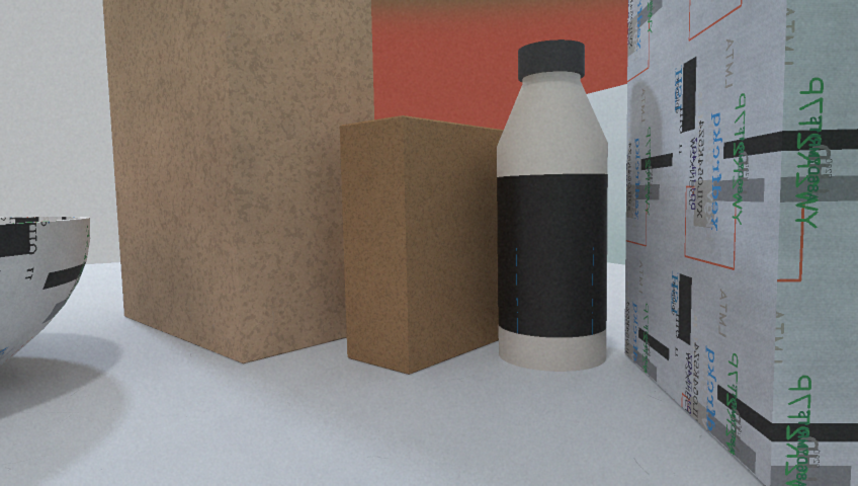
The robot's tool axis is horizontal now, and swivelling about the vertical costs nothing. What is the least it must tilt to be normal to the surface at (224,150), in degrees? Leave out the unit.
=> 0
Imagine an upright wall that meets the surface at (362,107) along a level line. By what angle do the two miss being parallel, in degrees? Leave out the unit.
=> 0
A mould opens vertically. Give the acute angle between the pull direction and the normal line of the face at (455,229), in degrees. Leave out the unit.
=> 90
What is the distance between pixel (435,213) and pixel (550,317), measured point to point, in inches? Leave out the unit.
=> 2.7
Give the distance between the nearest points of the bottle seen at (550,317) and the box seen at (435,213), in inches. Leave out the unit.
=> 0.3
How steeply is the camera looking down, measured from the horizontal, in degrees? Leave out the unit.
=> 5
